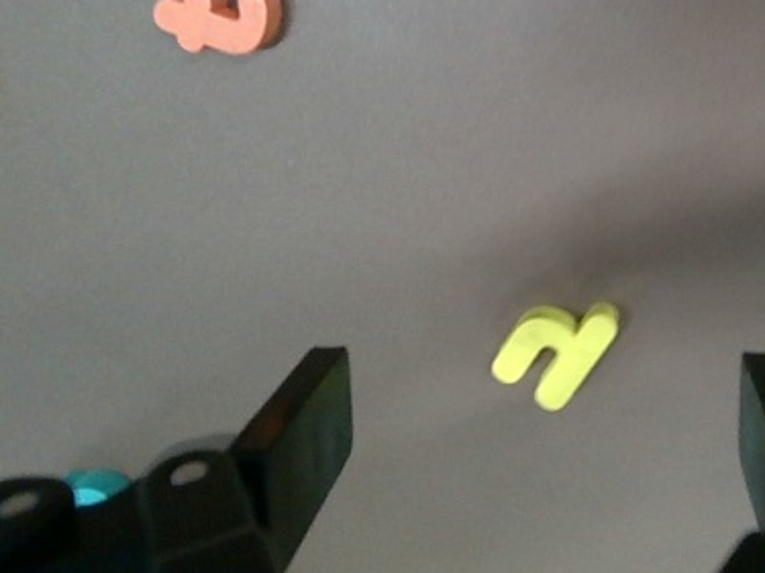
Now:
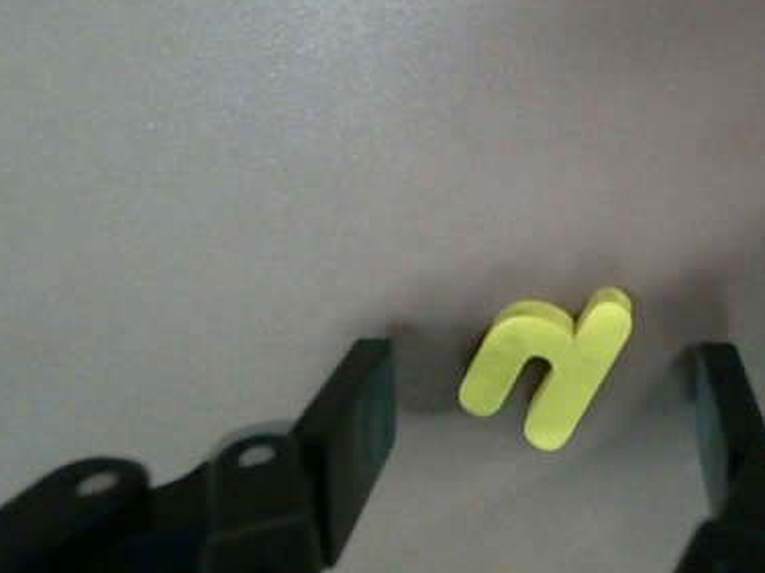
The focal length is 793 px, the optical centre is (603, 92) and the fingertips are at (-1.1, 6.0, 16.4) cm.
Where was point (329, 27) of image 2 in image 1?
[422, 70]
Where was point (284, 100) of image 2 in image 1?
[381, 130]
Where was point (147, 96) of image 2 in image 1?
[291, 141]
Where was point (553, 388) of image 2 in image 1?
[559, 367]
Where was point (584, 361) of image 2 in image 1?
[581, 352]
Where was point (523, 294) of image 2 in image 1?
[542, 301]
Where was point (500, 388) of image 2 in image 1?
[521, 365]
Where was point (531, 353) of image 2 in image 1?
[544, 344]
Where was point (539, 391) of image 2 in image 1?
[548, 368]
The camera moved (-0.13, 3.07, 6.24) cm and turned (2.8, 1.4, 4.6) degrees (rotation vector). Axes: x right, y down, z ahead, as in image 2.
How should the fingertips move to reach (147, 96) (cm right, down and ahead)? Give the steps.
Same point in image 1: (291, 141)
Lens distortion: small
With the camera's turn undone = (291, 141) rotated by (-2.8, -1.4, -4.6) degrees = (273, 207)
Parallax in x = 273 − 147 = 126 px
Pixels from centre = 273 − 603 = -330 px
Depth = (focal length × move right − pixels from centre × move ahead) ÷ parallax = (793 × (-0.13) − (-330) × 6.24) ÷ 126 = (-103.09 − (-2059.2)) ÷ 126 = 1956.11 ÷ 126 = 15.5 cm
Right of the camera = (x − centre x) × depth ÷ focal length = (147 − 603) × 15.5 ÷ 793 = -8.9 cm
Down from the camera = (y − centre y) × depth ÷ focal length = (96 − 92) × 15.5 ÷ 793 = 0.1 cm
From the fingertips = (right, down, depth) − fingertips = (-8.9, 0.1, 15.5) − (-1.1, 6.0, 16.4) = (-7.8, -5.9, -0.9) cm
If I closed now, would that point be between the fingertips? no
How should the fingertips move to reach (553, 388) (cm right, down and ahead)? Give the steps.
Same point in image 1: (559, 367)
Lens distortion: small
With the camera's turn undone = (559, 367) rotated by (-2.8, -1.4, -4.6) degrees = (563, 415)
Parallax in y = 415 − 388 = 27 px
Pixels from centre = 415 − 92 = 323 px
Depth = (focal length × move down − pixels from centre × move ahead) ÷ parallax = (793 × 3.07 − 323 × 6.24) ÷ 27 = (2434.51 − 2015.52) ÷ 27 = 418.99 ÷ 27 = 15.5 cm
Right of the camera = (x − centre x) × depth ÷ focal length = (553 − 603) × 15.5 ÷ 793 = -1.0 cm
Down from the camera = (y − centre y) × depth ÷ focal length = (388 − 92) × 15.5 ÷ 793 = 5.8 cm
From the fingertips = (right, down, depth) − fingertips = (-1.0, 5.8, 15.5) − (-1.1, 6.0, 16.4) = (0.1, -0.2, -0.9) cm
If I closed now, would that point be between the fingertips? yes
